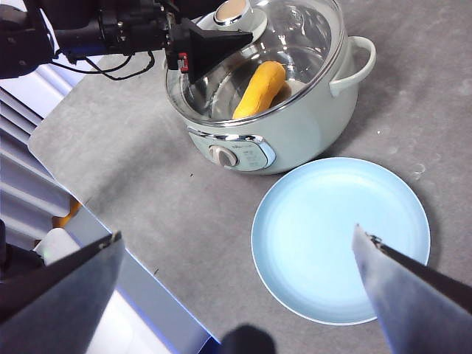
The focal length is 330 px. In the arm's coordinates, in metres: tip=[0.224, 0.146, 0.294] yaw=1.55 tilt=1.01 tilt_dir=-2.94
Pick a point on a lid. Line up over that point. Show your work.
Lid: pixel (302, 35)
Where the gripper would land: (327, 344)
Offset right in the image: about 0.031 m, ignoring height (the point only appears left of the landing spot because of the viewpoint)
Offset up in the image: about 0.381 m
Image right, in the arm's axes = (cos(yaw), sin(yaw)) = (cos(1.55), sin(1.55)) = (0.021, 1.000)
Image up, in the arm's axes = (-sin(yaw), cos(yaw)) = (-1.000, 0.021)
Move = offset right * image right + offset up * image up = 0.031 * (0.021, 1.000) + 0.381 * (-1.000, 0.021) = (-0.380, 0.039) m
Goal = tip + move = (0.224, 0.146) + (-0.380, 0.039) = (-0.156, 0.185) m
Length of the move = sqrt((-0.380)^2 + 0.039^2) = 0.382 m
Lined up before moving (within 0.02 m)? 0.382 >= 0.02, so no
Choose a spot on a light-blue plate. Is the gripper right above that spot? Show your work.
Light-blue plate: pixel (307, 215)
Where the gripper would land: (327, 344)
Offset right in the image: about -0.003 m
Offset up in the image: about 0.147 m
Image right, in the arm's axes = (cos(yaw), sin(yaw)) = (cos(1.55), sin(1.55)) = (0.021, 1.000)
Image up, in the arm's axes = (-sin(yaw), cos(yaw)) = (-1.000, 0.021)
Move = offset right * image right + offset up * image up = -0.003 * (0.021, 1.000) + 0.147 * (-1.000, 0.021) = (-0.147, 0.000) m
Goal = tip + move = (0.224, 0.146) + (-0.147, 0.000) = (0.077, 0.146) m
Length of the move = sqrt((-0.147)^2 + 0.000^2) = 0.147 m
Lined up (within 0.02 m)? 0.147 >= 0.02, so no
